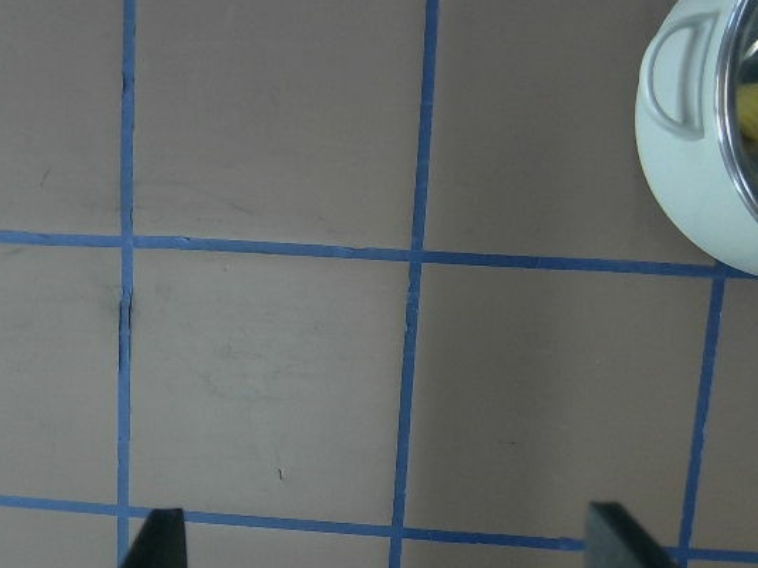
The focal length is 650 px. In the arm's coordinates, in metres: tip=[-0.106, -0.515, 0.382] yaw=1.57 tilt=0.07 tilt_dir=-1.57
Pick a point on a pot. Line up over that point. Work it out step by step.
Pot: at (706, 142)
Where the gripper would land: (376, 306)
Offset right in the picture ≈ 0.201 m
Offset up in the picture ≈ 0.117 m
Picture right, in the arm's axes = (cos(yaw), sin(yaw)) = (cos(1.57), sin(1.57)) = (0.001, 1.000)
Picture up, in the arm's axes = (-sin(yaw), cos(yaw)) = (-1.000, 0.001)
Move = offset right × picture right + offset up × picture up = 0.201 × (0.001, 1.000) + 0.117 × (-1.000, 0.001) = (-0.117, 0.201) m
Target = tip + move = (-0.106, -0.515) + (-0.117, 0.201) = (-0.223, -0.314) m
Length of the move = √((-0.117)² + 0.201²) = 0.233 m
Lined up to begin with (within 0.02 m)? 0.233 ≥ 0.02, so no
